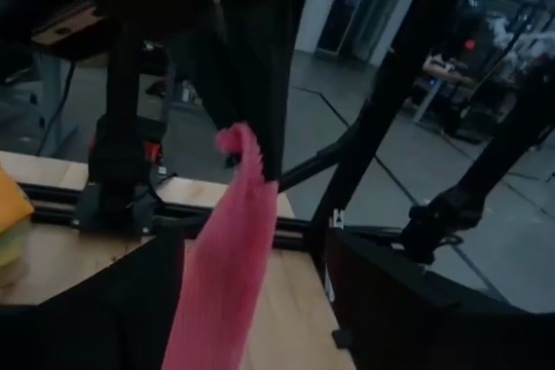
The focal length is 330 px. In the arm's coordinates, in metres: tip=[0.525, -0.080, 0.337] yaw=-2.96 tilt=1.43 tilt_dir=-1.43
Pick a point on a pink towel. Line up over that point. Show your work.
Pink towel: at (226, 257)
Where the gripper would land: (241, 299)
Offset right in the picture ~ -0.008 m
Offset up in the picture ~ 0.010 m
Picture right, in the arm's axes = (cos(yaw), sin(yaw)) = (cos(-2.96), sin(-2.96)) = (-0.984, -0.181)
Picture up, in the arm's axes = (-sin(yaw), cos(yaw)) = (0.181, -0.984)
Move = offset right * picture right + offset up * picture up = -0.008 * (-0.984, -0.181) + 0.010 * (0.181, -0.984) = (0.010, -0.008) m
New position = tip + move = (0.525, -0.080) + (0.010, -0.008) = (0.535, -0.088) m
Distance to move = sqrt(0.010**2 + (-0.008)**2) = 0.013 m
Lined up before the move (within 0.02 m)? 0.013 < 0.02, so yes
